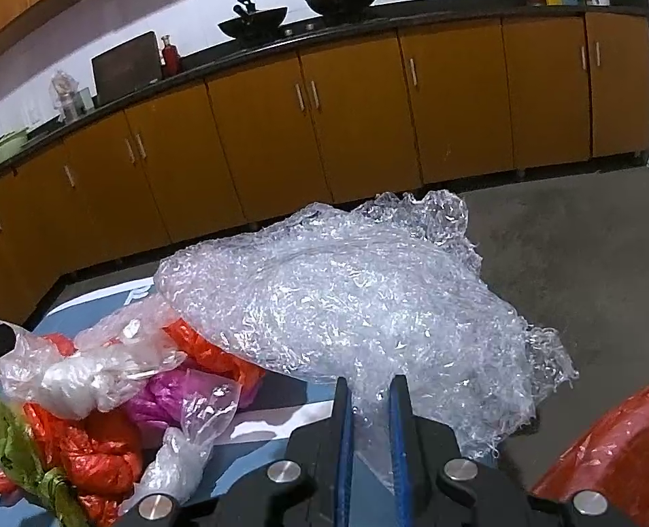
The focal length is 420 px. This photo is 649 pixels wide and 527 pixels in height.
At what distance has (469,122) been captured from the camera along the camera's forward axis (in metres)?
1.532

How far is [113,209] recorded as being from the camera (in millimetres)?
1755

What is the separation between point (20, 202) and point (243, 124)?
48.50 inches

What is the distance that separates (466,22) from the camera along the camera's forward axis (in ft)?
4.380

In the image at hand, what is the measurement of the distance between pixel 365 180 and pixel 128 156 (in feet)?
3.356

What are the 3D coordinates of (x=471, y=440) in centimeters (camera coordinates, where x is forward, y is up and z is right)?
(12.3, -5.8, 4.7)

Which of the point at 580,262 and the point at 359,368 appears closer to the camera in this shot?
the point at 359,368

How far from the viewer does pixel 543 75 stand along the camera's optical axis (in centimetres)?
140.4

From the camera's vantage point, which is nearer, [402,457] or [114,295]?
[402,457]

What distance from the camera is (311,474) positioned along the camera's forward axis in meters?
0.079

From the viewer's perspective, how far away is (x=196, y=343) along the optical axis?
258 mm

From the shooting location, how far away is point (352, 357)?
0.127 meters

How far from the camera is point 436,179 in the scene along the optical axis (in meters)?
1.664

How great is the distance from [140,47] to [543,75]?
1.942m

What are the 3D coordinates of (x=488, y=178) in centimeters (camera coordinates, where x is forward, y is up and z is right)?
(171.4, 38.0, 70.7)

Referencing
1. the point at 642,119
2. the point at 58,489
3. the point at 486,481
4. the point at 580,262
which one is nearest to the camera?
the point at 486,481

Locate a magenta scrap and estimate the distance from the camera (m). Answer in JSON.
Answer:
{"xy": [182, 394], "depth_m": 0.255}

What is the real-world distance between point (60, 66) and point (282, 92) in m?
1.562
